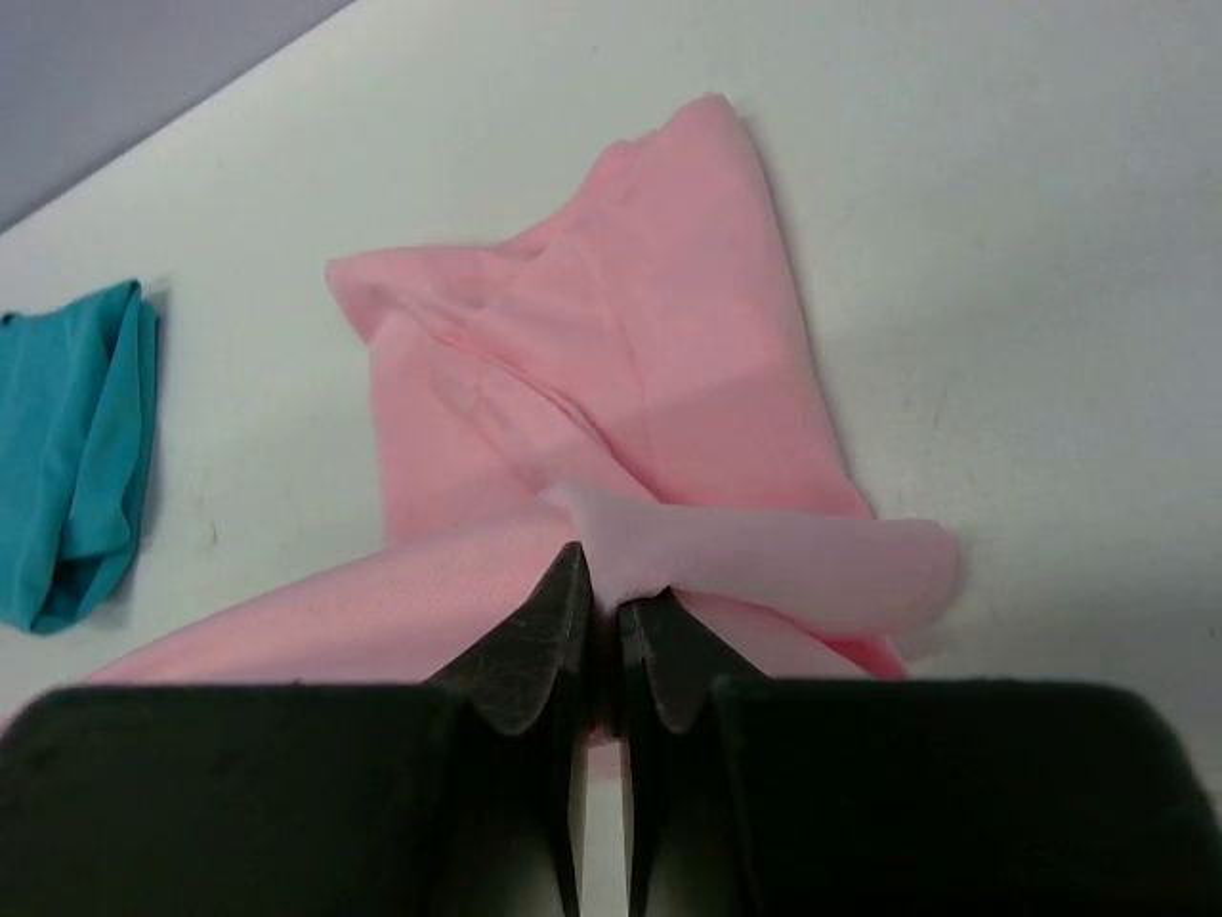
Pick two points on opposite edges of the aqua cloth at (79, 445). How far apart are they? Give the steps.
Real size ≈ 18.9 cm
Edge pixels: (79, 300), (79, 619)
Size in pixels = 619 - 300 = 319 px
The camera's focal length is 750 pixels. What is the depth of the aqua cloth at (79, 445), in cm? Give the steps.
Depth = focal length × real size / size in pixels = 750 × 18.9 / 319 = 44.4 cm
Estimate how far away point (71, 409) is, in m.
0.43
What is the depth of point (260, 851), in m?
0.03
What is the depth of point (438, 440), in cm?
34.4
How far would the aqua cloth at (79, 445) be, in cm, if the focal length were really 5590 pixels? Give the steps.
Depth = focal length × real size / size in pixels = 5590 × 18.9 / 319 = 331.2 cm
